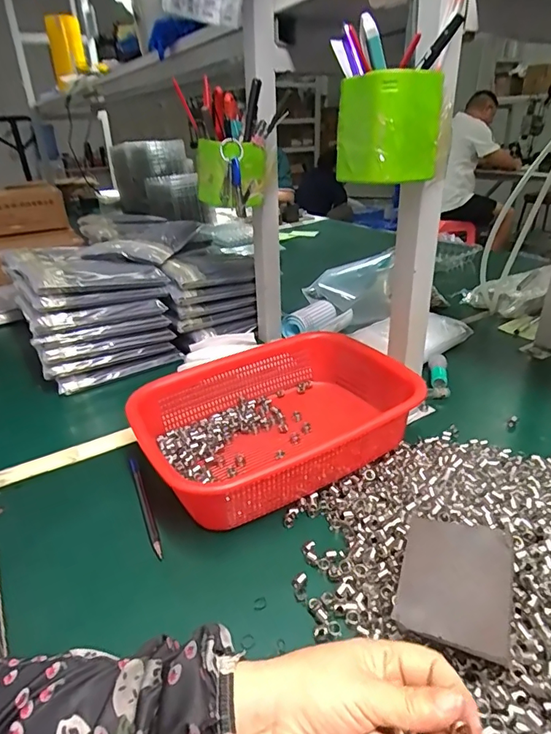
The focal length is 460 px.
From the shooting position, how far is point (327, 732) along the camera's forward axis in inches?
8.97

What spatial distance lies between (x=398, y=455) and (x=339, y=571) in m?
0.159

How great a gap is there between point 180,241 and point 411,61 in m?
0.538

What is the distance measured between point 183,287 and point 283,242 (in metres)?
0.934

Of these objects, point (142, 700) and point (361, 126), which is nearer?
point (142, 700)

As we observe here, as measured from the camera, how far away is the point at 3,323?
97.4 centimetres

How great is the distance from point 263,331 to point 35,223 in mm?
959

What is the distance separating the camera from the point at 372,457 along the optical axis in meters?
0.489

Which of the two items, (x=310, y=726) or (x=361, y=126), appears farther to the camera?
(x=361, y=126)

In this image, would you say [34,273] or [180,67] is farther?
[180,67]

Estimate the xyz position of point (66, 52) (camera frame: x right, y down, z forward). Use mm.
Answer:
(-734, -1105, 1634)

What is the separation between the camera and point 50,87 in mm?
2166

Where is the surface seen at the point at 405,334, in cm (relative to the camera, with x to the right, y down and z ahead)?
(14.4, -3.6, 51.6)

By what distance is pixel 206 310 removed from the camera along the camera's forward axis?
2.447ft

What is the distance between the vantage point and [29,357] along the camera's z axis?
39.55 inches

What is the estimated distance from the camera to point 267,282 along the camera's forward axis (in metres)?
0.761

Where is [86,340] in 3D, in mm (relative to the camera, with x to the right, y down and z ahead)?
(-275, -38, 675)

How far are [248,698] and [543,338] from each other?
68.9cm

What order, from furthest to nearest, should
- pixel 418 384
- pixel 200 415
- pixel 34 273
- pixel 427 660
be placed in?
pixel 34 273, pixel 200 415, pixel 418 384, pixel 427 660

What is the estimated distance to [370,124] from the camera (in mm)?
378

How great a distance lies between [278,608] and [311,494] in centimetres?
11.9

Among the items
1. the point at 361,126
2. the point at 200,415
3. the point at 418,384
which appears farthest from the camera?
the point at 200,415

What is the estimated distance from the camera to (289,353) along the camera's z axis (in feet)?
1.962
